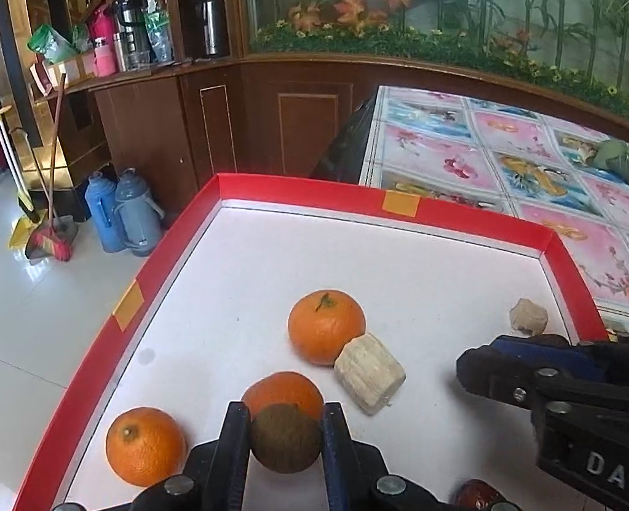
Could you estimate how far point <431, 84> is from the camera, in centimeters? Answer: About 119.0 cm.
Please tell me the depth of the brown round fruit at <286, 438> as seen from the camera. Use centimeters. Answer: 10.0 cm or so.
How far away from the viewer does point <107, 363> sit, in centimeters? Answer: Point <107, 363> sits about 14.9 cm away.
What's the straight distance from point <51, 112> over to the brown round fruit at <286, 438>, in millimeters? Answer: Estimated: 1957 mm.
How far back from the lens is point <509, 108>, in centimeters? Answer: The depth is 57.7 cm.
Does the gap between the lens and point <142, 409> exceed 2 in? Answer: Yes
